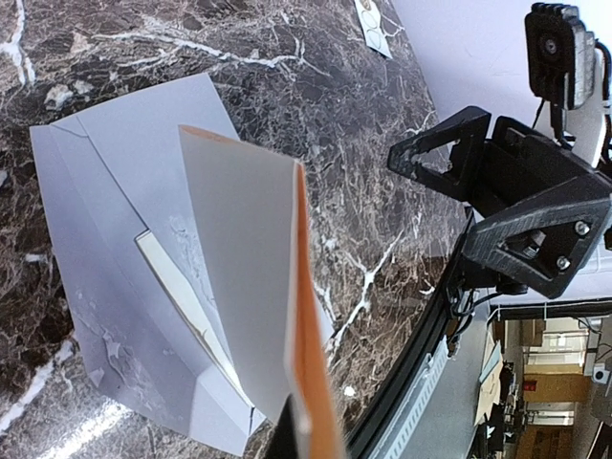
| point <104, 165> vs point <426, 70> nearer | Point <104, 165>. |
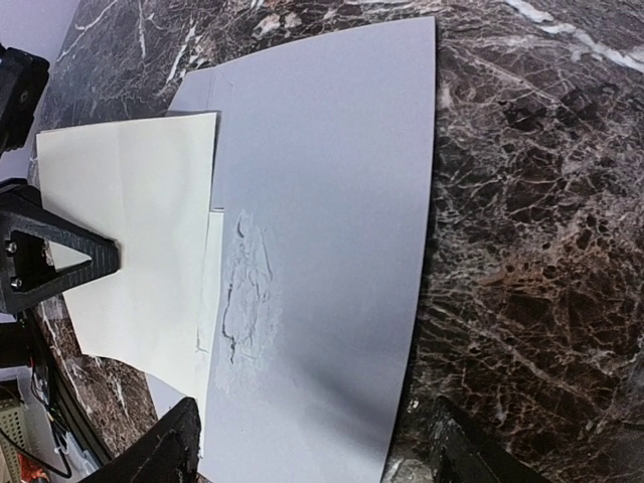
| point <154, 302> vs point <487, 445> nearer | Point <487, 445>. |
